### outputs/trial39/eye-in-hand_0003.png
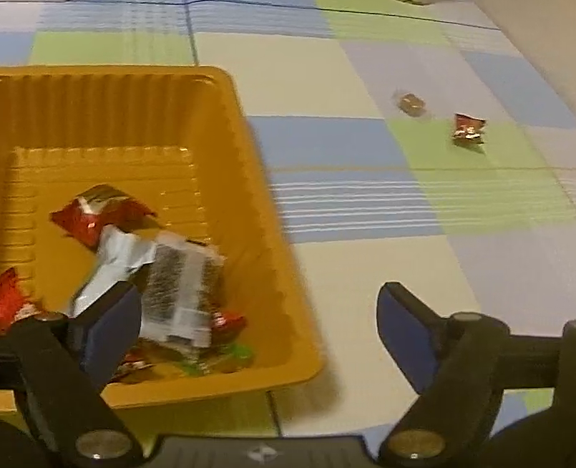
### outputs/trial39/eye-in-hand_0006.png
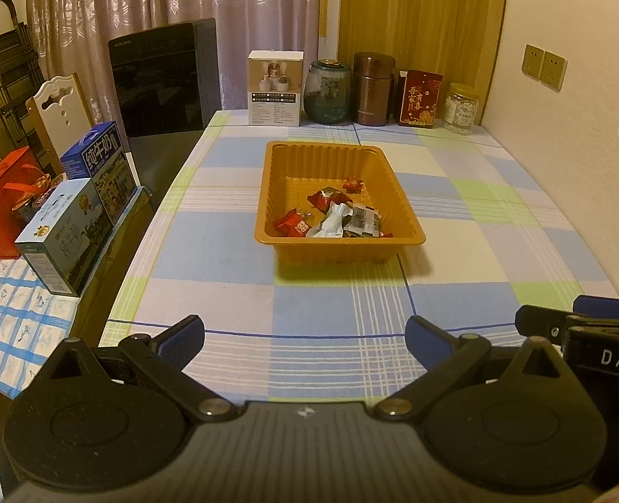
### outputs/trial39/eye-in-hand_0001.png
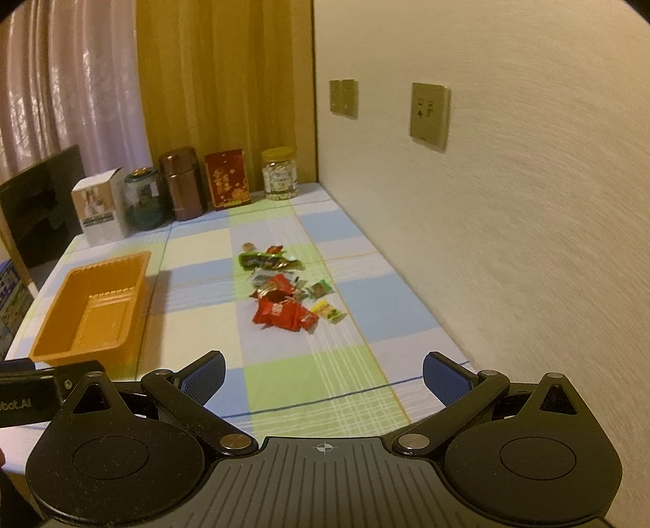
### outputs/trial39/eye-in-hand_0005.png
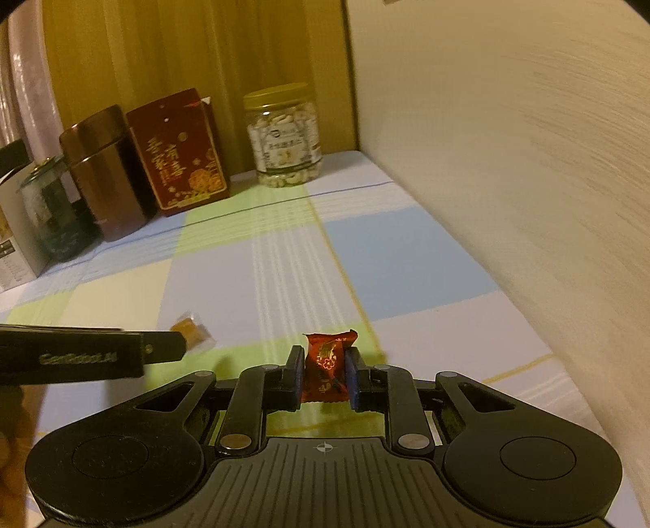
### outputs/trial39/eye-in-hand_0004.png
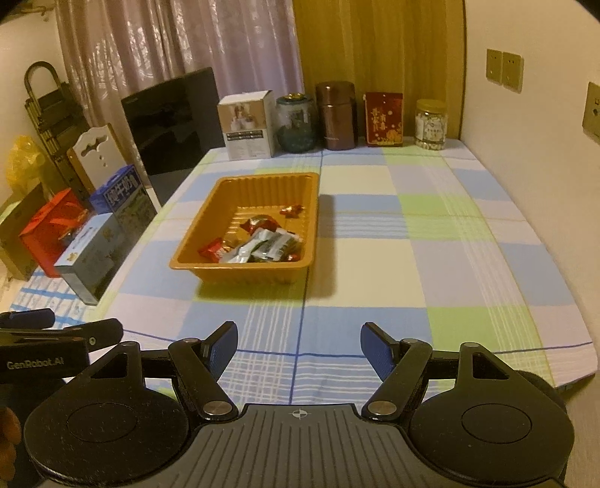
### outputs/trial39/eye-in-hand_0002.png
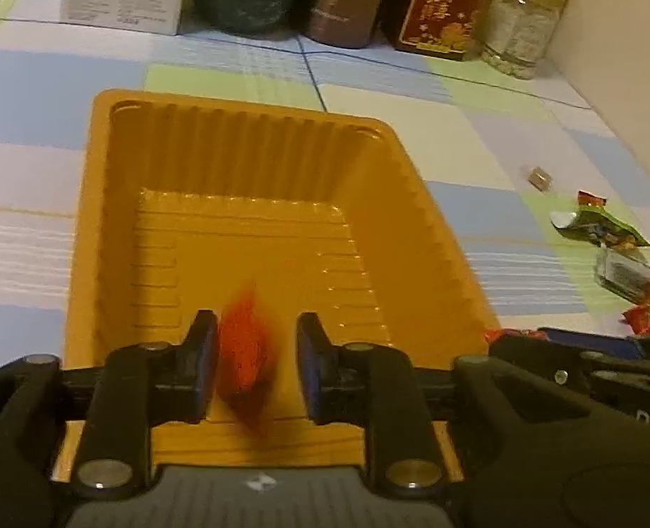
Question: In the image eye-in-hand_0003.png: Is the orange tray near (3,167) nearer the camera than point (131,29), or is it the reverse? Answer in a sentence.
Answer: The orange tray near (3,167) is closest.

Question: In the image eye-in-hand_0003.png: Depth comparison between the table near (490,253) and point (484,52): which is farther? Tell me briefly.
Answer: Point (484,52).

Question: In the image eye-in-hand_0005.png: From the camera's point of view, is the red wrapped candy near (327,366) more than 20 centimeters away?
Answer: no

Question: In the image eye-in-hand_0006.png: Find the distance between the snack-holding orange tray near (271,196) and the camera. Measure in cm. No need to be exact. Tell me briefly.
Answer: 43 centimeters.

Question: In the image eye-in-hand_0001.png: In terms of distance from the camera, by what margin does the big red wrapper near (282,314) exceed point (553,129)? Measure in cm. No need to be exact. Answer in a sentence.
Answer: It's 26 centimeters deeper.

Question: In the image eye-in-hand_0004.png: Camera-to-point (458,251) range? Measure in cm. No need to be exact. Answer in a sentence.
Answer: I'd say 42 centimeters.

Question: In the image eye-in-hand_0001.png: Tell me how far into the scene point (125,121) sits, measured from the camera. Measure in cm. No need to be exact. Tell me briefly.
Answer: Estimated at 125 centimeters.

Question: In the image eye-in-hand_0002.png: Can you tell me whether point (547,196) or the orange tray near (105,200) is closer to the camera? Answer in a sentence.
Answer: Pretty sure it's the orange tray near (105,200).

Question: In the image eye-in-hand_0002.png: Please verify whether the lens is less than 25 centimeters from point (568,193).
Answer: no

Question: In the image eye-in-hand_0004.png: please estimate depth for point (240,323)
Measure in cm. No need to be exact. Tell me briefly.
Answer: Somewhere near 38 centimeters.

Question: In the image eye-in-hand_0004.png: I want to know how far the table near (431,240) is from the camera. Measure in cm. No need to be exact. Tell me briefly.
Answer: Around 45 centimeters.

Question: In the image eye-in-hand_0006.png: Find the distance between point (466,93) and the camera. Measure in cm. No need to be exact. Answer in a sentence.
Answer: Its depth is about 71 centimeters.

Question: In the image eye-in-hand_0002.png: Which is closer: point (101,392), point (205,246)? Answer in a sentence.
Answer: That would be point (101,392).

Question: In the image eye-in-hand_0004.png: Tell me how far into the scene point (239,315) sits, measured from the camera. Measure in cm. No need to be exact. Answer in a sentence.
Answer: Its depth is about 39 centimeters.

